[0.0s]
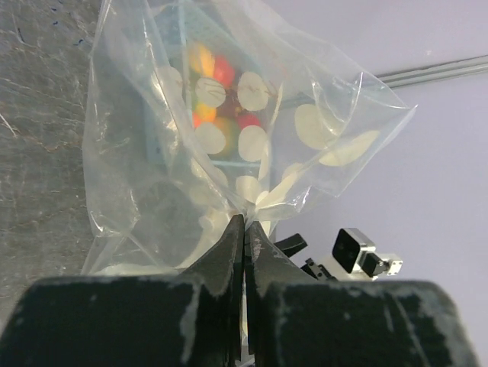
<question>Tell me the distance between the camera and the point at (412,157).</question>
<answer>About 81.3 centimeters.</answer>
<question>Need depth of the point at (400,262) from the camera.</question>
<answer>About 33.1 centimeters.</answer>
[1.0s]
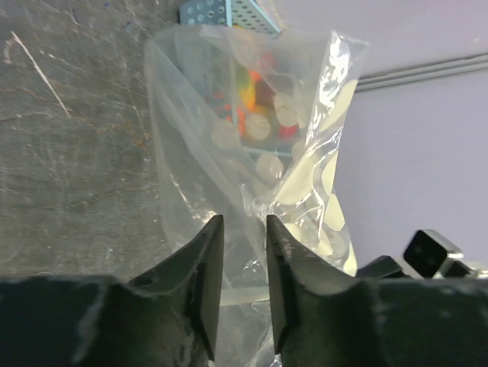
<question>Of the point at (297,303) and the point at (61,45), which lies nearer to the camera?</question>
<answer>The point at (297,303).</answer>
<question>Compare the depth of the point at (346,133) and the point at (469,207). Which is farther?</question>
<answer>The point at (346,133).</answer>
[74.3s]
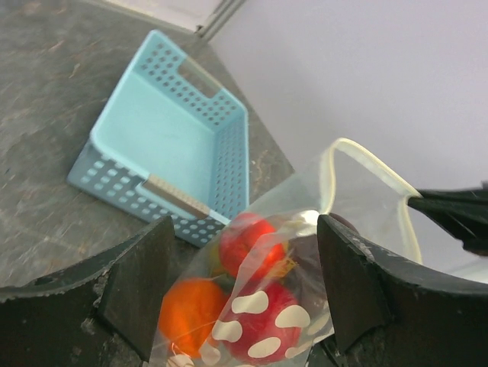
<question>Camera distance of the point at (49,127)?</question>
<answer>About 33.8 centimeters.</answer>
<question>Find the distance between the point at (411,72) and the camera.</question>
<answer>About 68.4 centimeters.</answer>
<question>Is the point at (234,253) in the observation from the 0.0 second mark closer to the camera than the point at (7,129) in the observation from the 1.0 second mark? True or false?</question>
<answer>True.</answer>
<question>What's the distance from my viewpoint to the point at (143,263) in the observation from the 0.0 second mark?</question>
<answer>About 33.0 centimeters.</answer>
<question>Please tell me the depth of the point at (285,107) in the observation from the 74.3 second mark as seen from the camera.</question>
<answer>About 82.8 centimeters.</answer>
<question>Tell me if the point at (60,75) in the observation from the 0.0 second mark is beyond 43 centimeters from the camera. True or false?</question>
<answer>False.</answer>
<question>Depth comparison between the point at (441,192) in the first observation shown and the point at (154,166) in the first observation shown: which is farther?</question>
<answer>The point at (441,192) in the first observation shown.</answer>
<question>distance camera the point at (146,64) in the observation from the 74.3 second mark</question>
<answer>About 49.5 centimeters.</answer>
